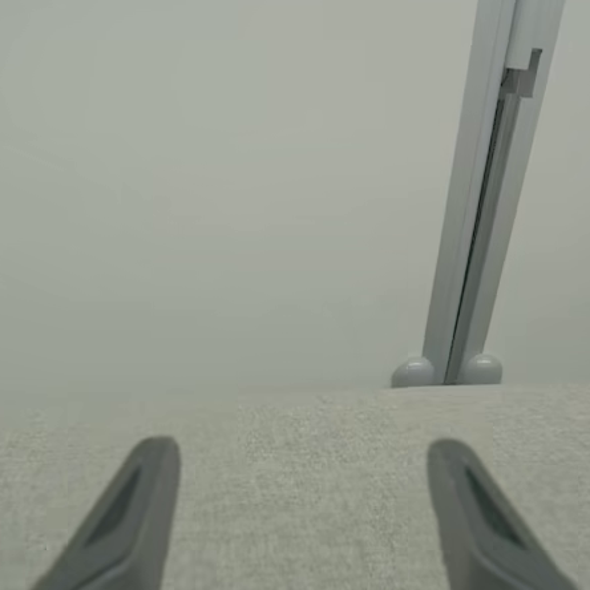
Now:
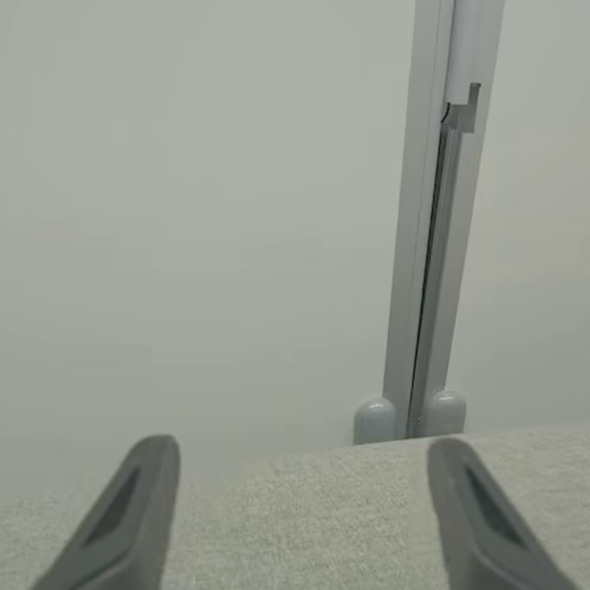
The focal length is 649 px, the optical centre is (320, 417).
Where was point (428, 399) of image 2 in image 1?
[466, 359]
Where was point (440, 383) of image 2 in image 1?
[479, 345]
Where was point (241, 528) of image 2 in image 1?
[295, 441]
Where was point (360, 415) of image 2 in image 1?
[398, 373]
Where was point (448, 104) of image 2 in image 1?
[508, 69]
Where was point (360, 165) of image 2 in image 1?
[417, 125]
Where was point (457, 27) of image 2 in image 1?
out of view
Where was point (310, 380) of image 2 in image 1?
[353, 334]
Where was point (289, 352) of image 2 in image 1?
[334, 305]
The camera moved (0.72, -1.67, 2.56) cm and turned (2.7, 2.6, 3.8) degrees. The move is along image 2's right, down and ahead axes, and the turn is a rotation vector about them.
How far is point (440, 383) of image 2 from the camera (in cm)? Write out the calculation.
In image 1: (479, 345)
Lens distortion: small
With the camera's turn undone = (479, 345) rotated by (-2.7, -2.6, -3.8) degrees = (443, 367)
Disparity in y = 367 - 383 = -16 px
Pixels from centre = 367 - 417 = -50 px
Depth = (focal length * move down - pixels from centre * move ahead) / disparity = (649 * (-1.67) - (-50) * 2.56) / (-16) = (-1083.83 - (-128)) / (-16) = -955.83 / (-16) = 59.7 cm
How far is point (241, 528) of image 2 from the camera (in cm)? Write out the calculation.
In image 1: (295, 441)
Lens distortion: small
With the camera's turn undone = (295, 441) rotated by (-2.7, -2.6, -3.8) degrees = (268, 474)
Disparity in y = 474 - 528 = -54 px
Pixels from centre = 474 - 417 = 57 px
Depth = (focal length * move down - pixels from centre * move ahead) / disparity = (649 * (-1.67) - 57 * 2.56) / (-54) = (-1083.83 - 145.92) / (-54) = -1229.75 / (-54) = 22.8 cm
